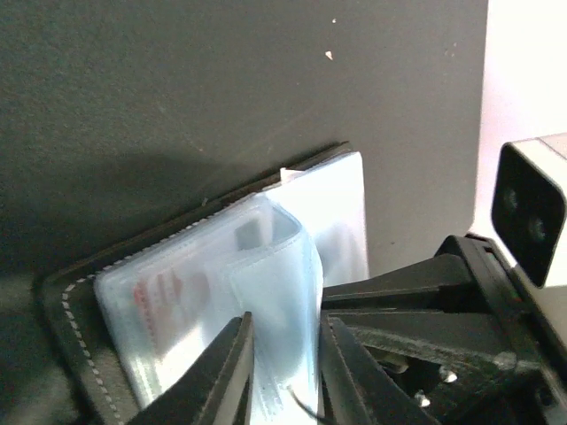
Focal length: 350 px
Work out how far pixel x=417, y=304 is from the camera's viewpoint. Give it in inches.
That's 5.9 inches.
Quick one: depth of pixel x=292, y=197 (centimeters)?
About 14.5 centimeters from the camera.
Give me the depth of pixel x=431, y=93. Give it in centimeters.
About 32.5 centimeters from the camera.
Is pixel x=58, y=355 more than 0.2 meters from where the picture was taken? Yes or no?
No
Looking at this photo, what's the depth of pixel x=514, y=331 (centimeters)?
I'd say 13.0 centimeters.
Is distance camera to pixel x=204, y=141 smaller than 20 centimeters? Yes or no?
Yes
